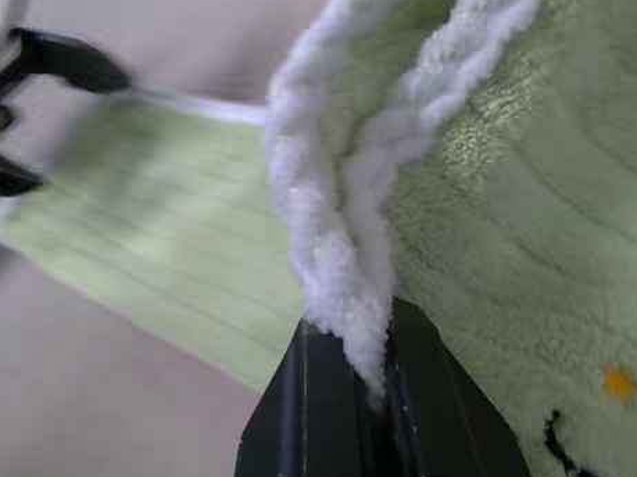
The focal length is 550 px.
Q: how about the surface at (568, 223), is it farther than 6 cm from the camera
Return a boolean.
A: True
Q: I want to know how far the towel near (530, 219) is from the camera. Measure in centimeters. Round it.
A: Roughly 11 cm from the viewpoint.
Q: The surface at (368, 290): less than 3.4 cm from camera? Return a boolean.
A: False
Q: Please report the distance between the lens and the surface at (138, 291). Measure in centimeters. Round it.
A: 25 cm, roughly.
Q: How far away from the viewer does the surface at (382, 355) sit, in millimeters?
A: 71 mm, roughly.
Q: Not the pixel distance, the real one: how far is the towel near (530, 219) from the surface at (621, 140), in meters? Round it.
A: Best guess: 0.03 m.
